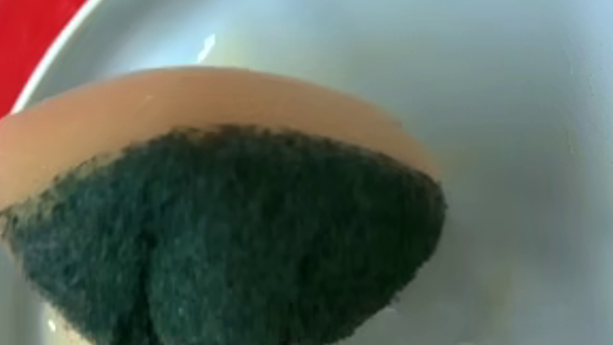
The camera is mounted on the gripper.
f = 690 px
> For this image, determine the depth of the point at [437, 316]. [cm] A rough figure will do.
about 16 centimeters
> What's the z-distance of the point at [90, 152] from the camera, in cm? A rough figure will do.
about 8 centimeters
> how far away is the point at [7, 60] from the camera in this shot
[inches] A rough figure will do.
about 5 inches
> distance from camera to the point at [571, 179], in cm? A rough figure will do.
about 16 centimeters
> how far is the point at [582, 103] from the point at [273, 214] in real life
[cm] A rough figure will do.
about 10 centimeters
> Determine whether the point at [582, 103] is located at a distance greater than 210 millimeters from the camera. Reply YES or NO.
NO
